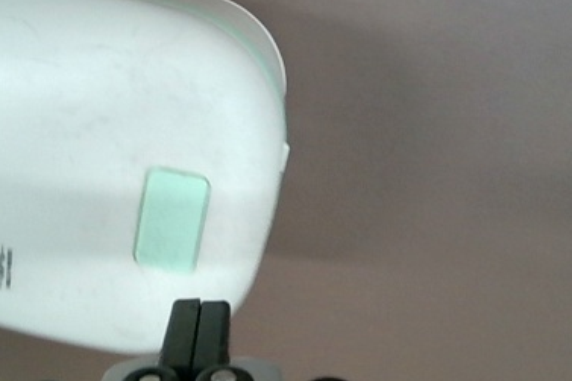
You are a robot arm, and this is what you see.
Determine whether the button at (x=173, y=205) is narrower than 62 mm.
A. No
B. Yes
B
